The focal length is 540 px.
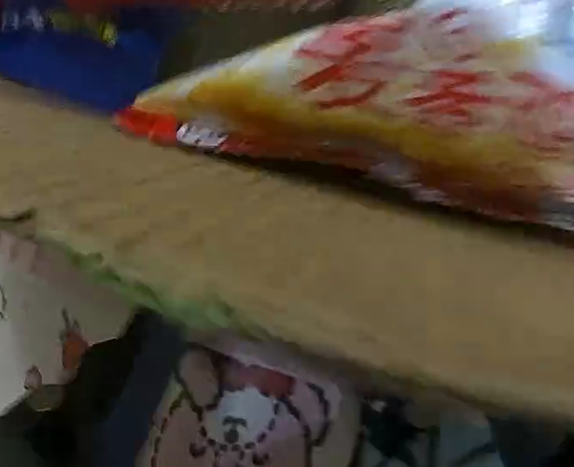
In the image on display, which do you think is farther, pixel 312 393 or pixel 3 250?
pixel 3 250

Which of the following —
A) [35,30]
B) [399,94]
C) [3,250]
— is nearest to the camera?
[399,94]

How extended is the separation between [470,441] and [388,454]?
0.067 feet

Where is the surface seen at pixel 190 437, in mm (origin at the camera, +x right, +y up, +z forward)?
(-25, -54, 132)

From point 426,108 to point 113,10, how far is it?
0.072 metres

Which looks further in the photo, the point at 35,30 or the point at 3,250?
the point at 3,250

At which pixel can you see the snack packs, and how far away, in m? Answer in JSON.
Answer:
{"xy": [430, 81], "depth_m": 0.080}

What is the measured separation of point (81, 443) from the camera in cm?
7.3

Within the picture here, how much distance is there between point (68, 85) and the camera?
0.389 feet

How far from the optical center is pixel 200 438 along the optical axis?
13.2cm

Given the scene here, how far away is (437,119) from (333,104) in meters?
0.017

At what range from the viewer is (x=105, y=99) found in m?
0.117

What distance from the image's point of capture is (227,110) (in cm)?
9.3

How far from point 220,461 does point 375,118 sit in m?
0.096

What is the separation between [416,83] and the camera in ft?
0.266

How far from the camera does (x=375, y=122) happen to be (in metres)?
0.085

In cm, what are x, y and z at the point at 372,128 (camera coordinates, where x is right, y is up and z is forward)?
(1.4, 1.7, 8.5)

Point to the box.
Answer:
(430, 298)

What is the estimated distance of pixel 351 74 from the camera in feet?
0.272
